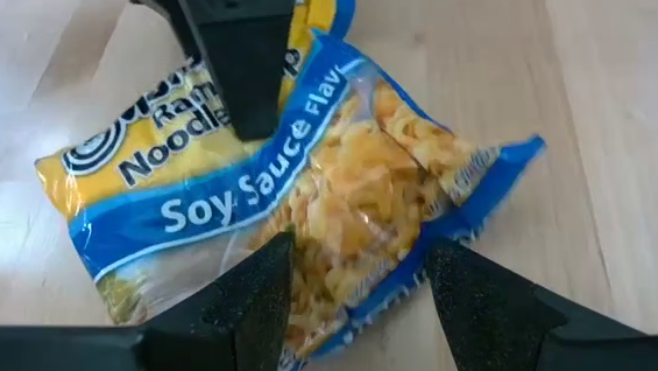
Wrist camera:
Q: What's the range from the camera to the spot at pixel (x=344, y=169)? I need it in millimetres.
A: 109 millimetres
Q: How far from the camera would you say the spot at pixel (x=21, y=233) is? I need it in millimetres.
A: 168 millimetres
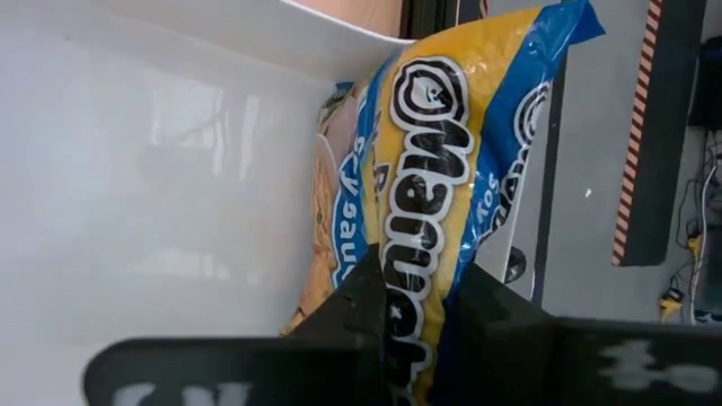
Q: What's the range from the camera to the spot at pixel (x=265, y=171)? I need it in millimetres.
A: 153 millimetres
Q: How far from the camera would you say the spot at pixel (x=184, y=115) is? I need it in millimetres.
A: 138 millimetres
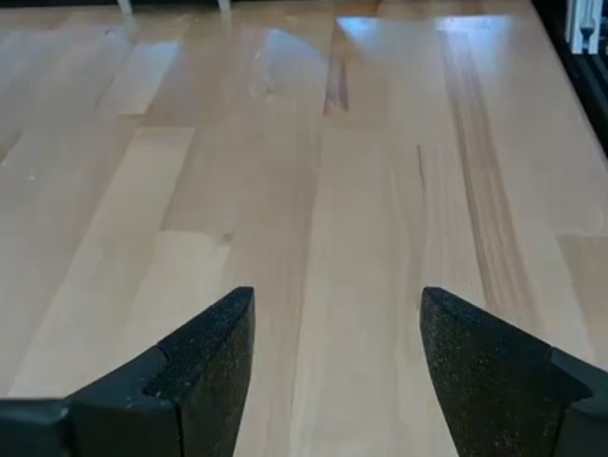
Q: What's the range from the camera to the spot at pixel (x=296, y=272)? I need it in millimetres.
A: 263 millimetres
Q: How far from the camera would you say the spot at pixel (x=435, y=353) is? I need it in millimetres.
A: 97 millimetres
